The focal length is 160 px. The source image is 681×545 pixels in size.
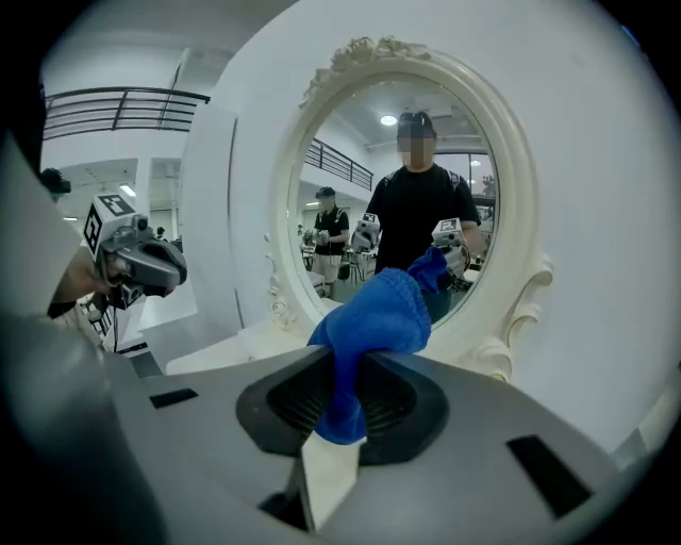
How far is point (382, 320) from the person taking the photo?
3.94 inches

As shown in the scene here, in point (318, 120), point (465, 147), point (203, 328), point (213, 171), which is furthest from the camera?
point (465, 147)

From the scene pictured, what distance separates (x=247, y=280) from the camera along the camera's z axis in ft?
2.442

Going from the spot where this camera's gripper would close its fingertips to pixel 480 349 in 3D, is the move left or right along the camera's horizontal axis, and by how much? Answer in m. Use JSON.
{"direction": "right", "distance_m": 0.214}

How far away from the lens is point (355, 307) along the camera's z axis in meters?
0.104

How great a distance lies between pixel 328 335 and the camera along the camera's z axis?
0.338 ft

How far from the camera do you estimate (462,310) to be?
21.3 cm

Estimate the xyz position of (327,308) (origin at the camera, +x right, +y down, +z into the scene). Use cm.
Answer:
(-4.3, 10.9, 43.7)

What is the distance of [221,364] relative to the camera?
1.411 ft

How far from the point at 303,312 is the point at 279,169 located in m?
0.386

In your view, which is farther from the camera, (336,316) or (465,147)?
(465,147)

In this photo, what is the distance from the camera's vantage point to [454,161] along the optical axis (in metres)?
2.646

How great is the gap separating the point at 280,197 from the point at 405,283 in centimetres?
41.9

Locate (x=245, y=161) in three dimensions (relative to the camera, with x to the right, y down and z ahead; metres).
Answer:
(-0.449, -0.497, 0.592)

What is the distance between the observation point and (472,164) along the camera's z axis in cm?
243.8

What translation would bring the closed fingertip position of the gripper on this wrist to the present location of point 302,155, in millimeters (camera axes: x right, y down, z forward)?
(-102, -361, 271)

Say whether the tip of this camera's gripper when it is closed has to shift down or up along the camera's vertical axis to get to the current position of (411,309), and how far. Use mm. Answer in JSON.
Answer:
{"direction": "up", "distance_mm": 25}

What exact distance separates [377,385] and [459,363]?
8.91 inches

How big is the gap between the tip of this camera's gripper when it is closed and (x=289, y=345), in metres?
0.427

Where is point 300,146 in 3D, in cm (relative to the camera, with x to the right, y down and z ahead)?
(-11.1, -32.3, 35.5)

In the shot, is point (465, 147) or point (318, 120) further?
point (465, 147)

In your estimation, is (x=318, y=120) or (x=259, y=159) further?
(x=259, y=159)

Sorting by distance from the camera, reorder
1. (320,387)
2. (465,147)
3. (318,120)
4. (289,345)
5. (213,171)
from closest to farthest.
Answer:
(320,387) → (318,120) → (289,345) → (213,171) → (465,147)

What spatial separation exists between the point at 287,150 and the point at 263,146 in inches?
9.50

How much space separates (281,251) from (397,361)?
1.343ft

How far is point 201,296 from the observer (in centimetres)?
72.9

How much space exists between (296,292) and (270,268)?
14.2 centimetres
